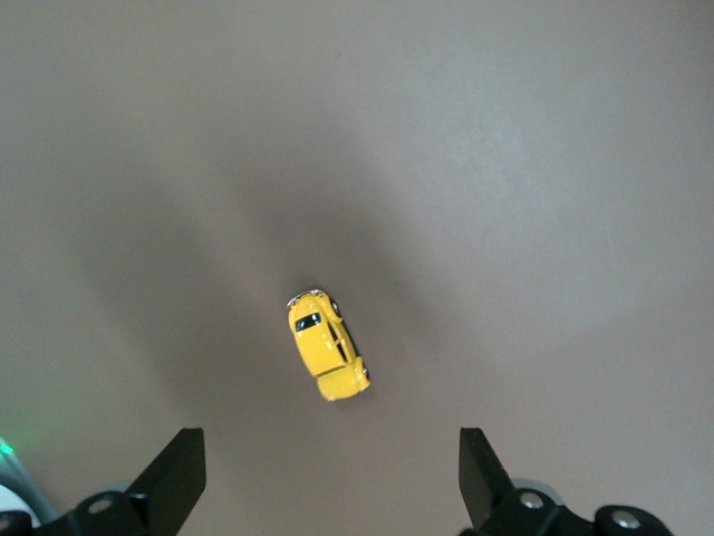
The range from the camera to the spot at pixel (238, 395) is 44.7 centimeters.
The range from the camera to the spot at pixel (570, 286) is 37.8 centimeters.
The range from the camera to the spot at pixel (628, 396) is 39.0 centimeters.
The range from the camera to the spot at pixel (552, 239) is 37.2 centimeters.
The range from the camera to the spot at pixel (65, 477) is 49.6 centimeters.
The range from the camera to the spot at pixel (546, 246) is 37.4 centimeters.
